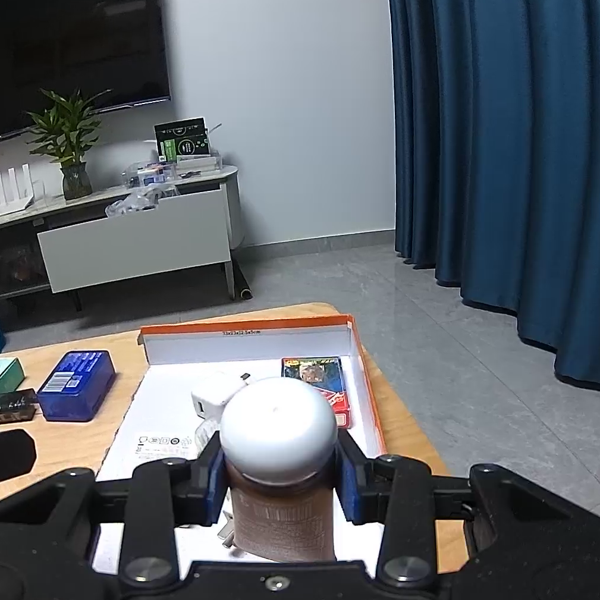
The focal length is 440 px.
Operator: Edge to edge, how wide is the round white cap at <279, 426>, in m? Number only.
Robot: 0.029
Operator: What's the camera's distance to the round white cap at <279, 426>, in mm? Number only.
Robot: 103
